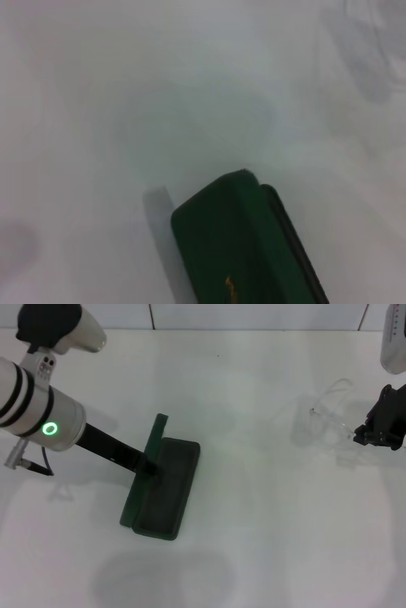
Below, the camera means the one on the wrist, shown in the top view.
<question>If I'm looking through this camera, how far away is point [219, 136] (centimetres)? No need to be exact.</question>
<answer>roughly 30 centimetres</answer>
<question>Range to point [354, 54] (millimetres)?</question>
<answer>roughly 373 millimetres</answer>
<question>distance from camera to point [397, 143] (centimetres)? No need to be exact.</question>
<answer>roughly 35 centimetres</answer>
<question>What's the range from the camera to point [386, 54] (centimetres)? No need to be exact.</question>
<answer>roughly 39 centimetres</answer>
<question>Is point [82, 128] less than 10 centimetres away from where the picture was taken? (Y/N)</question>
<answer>N</answer>
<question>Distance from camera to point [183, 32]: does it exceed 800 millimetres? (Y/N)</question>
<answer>N</answer>
